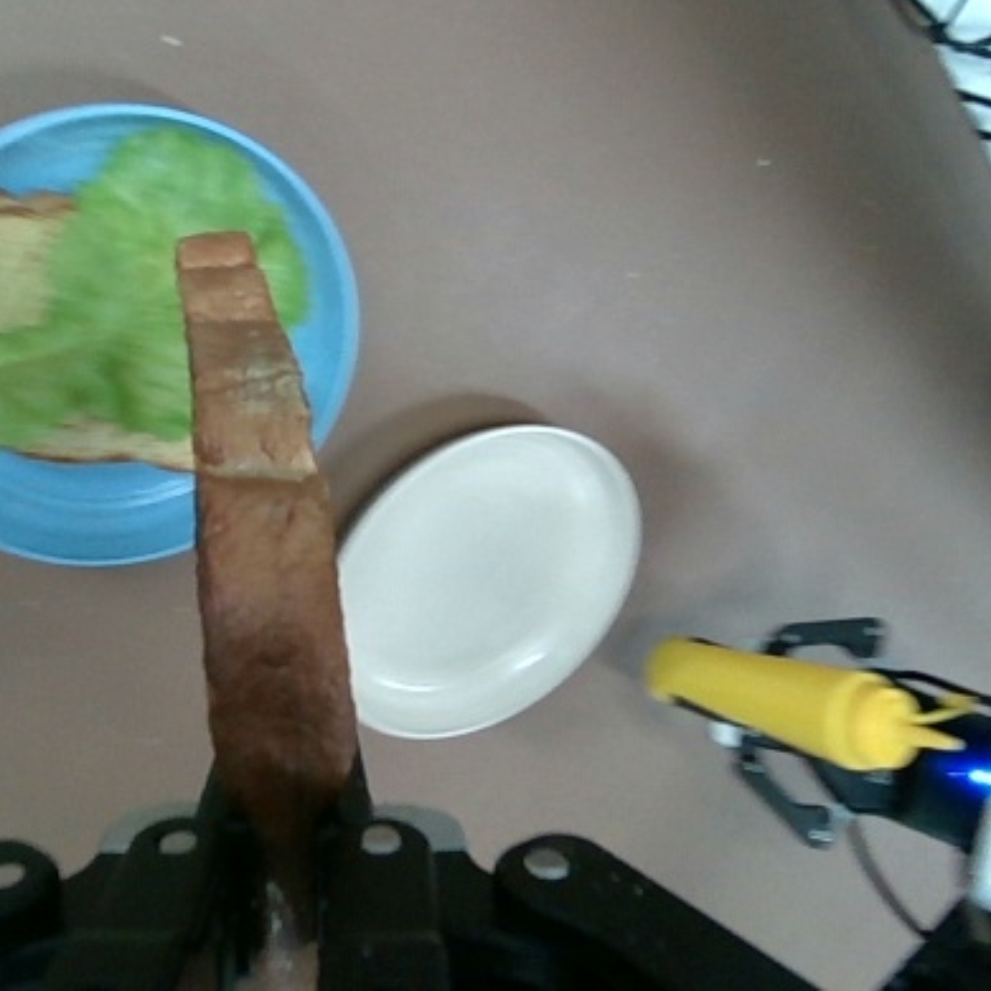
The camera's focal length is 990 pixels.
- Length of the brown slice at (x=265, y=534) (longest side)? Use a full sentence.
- The longest measurement of the brown slice at (x=265, y=534) is around 10.1 centimeters.
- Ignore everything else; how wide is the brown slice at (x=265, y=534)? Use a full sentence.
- The brown slice at (x=265, y=534) measures 1.7 centimeters across.
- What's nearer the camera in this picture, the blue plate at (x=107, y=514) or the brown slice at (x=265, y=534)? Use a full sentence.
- Of the two, the blue plate at (x=107, y=514) and the brown slice at (x=265, y=534), the one nearest the camera is the brown slice.
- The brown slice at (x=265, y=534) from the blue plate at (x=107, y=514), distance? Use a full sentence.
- Between the brown slice at (x=265, y=534) and the blue plate at (x=107, y=514), the distance is 33.9 centimeters.
